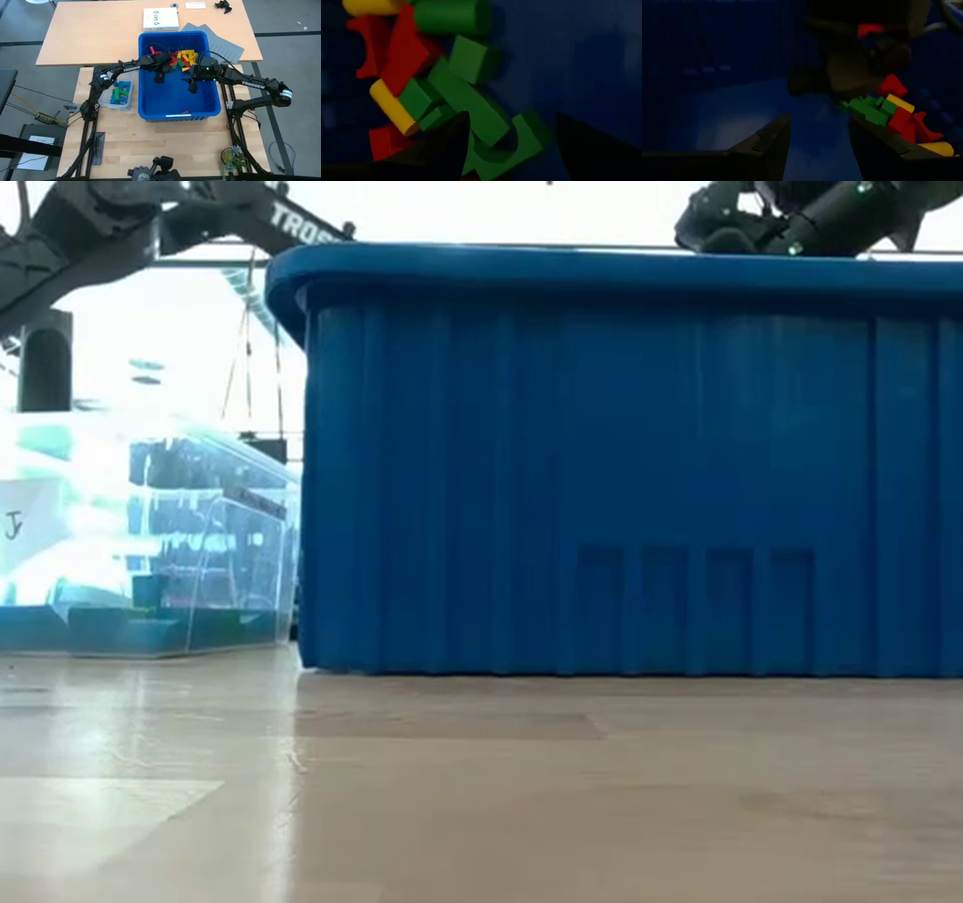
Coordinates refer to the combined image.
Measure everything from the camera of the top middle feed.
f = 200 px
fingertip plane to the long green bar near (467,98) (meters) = 0.06
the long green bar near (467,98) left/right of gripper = left
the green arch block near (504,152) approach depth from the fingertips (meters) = 0.04
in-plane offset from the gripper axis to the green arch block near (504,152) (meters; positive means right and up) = 0.00, -0.06
